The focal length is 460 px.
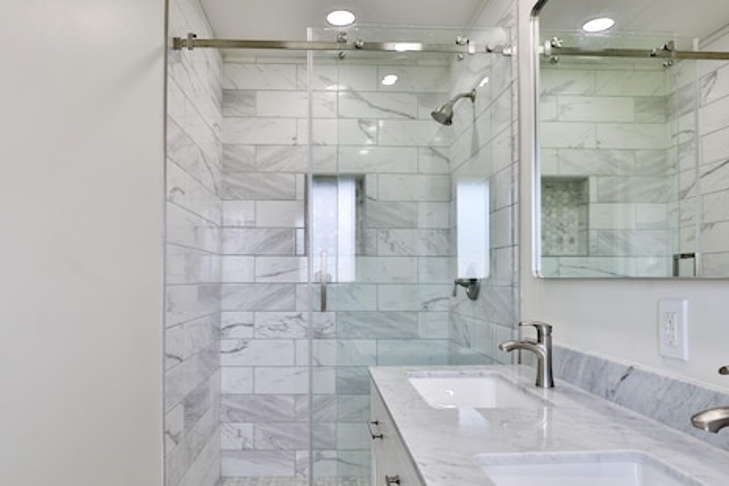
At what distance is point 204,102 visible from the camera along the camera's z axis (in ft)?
7.74

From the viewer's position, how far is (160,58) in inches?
68.5

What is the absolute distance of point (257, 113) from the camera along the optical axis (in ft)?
9.19

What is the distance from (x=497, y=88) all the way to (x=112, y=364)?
5.93 ft

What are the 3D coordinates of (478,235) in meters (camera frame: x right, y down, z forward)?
(0.50, -0.03, 2.07)

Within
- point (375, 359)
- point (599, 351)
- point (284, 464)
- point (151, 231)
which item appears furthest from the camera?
point (284, 464)

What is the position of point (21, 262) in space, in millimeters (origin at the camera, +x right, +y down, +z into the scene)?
(-669, 38, 840)

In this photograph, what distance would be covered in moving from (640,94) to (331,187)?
121 cm

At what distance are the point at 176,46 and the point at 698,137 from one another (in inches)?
70.8

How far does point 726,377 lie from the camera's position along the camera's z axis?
89 cm

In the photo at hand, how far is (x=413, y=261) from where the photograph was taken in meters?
2.08

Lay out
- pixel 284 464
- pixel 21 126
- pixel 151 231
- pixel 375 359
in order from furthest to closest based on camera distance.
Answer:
pixel 284 464 → pixel 375 359 → pixel 151 231 → pixel 21 126

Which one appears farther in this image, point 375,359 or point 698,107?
point 375,359

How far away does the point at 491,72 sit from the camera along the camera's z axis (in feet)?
6.77

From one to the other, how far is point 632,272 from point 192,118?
187 cm

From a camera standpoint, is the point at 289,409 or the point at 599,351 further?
the point at 289,409

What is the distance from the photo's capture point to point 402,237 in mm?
2089

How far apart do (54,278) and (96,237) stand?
0.24 metres

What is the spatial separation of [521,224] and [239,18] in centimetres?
175

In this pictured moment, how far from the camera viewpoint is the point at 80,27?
3.63ft

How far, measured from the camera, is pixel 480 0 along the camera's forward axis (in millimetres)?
2258

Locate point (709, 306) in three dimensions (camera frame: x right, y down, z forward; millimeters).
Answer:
(673, 128, 941)
